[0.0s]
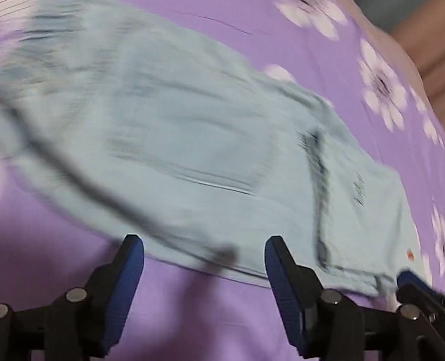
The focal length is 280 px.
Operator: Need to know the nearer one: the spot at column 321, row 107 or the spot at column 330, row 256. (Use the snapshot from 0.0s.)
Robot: It's the spot at column 330, row 256.
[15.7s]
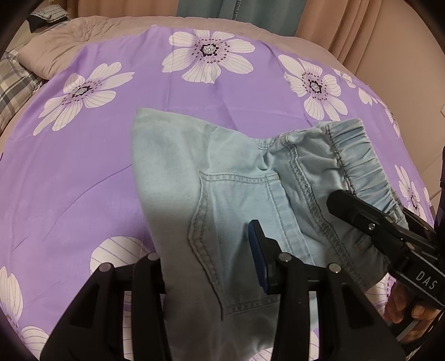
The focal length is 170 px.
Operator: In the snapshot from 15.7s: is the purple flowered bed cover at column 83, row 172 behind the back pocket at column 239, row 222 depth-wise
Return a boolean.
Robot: true
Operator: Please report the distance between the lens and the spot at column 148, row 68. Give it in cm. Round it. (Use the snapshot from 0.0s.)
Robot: Approximately 17 cm.
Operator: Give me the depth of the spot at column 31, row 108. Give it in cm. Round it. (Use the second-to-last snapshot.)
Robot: The spot at column 31, row 108 sits about 11 cm away.
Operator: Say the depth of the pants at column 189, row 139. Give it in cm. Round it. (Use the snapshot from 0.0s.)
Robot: I'd say 17 cm.
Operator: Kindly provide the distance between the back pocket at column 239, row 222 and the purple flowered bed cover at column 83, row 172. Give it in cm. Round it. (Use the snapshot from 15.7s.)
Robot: I'd say 18 cm.
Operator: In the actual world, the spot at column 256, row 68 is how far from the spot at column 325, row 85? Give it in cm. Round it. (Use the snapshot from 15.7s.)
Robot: About 22 cm.
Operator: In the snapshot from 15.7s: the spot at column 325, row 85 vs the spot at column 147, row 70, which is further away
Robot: I'd go with the spot at column 325, row 85.
